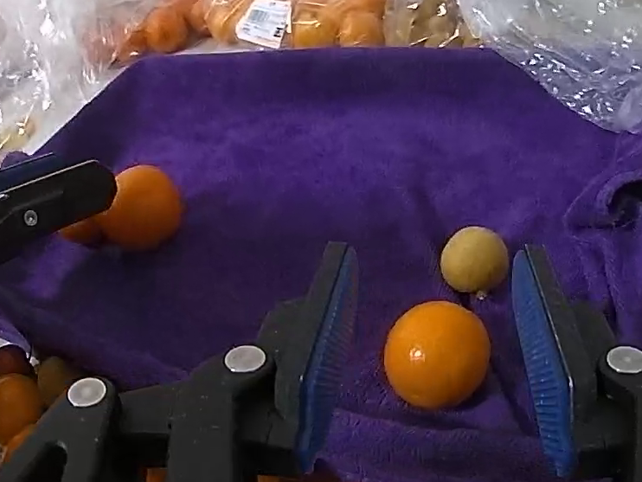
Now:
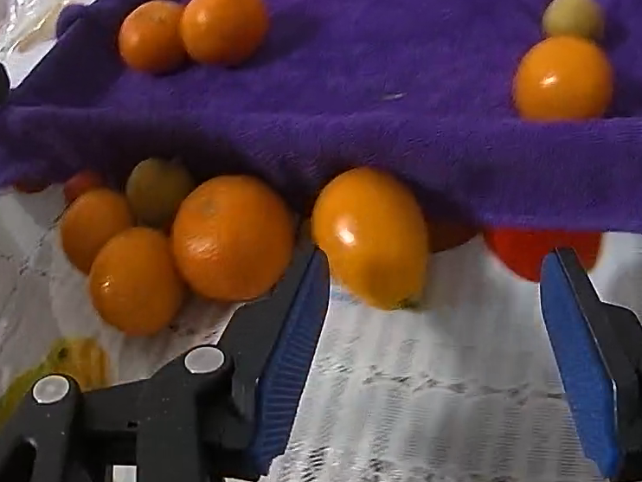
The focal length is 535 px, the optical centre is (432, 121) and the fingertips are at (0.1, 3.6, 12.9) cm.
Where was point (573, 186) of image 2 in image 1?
[429, 469]
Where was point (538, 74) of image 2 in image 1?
[408, 344]
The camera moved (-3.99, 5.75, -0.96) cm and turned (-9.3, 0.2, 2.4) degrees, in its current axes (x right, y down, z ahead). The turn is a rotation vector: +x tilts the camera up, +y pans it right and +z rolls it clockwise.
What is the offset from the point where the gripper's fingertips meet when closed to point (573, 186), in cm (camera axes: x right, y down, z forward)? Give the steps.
Match in image 1: (429, 469)
Lens distortion: too large to triangulate
Depth ≈ 14.3 cm
Right of the camera = (x − centre x) × depth / focal length = (573 − 432) × 14.3 / 535 = 3.8 cm
Down from the camera = (y − centre y) × depth / focal length = (186 − 121) × 14.3 / 535 = 1.7 cm
Offset = (right, down, depth) − fingertips = (3.8, 1.7, 14.3) − (0.1, 3.6, 12.9) = (3.7, -1.9, 1.4) cm
Between the fingers? no
